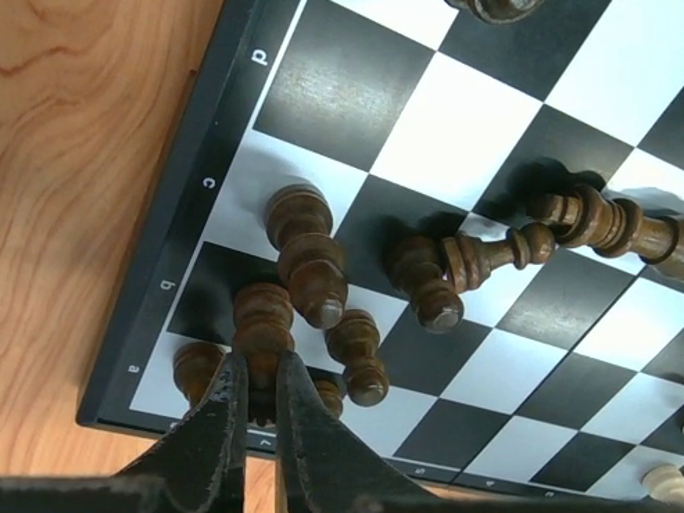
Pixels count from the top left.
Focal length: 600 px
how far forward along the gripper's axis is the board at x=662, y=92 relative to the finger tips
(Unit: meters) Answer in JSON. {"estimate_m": 0.050}
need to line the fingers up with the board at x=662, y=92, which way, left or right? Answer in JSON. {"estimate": "right"}
